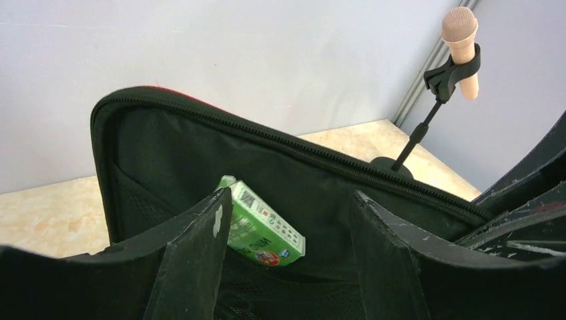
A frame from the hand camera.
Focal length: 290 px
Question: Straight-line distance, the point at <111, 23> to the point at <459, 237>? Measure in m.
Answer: 0.423

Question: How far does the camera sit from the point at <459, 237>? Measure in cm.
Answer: 15.9

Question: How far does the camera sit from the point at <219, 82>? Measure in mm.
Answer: 495

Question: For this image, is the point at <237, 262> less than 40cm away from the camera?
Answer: Yes.

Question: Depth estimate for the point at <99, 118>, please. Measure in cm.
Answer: 15.2

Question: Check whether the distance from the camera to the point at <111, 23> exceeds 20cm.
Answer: Yes.

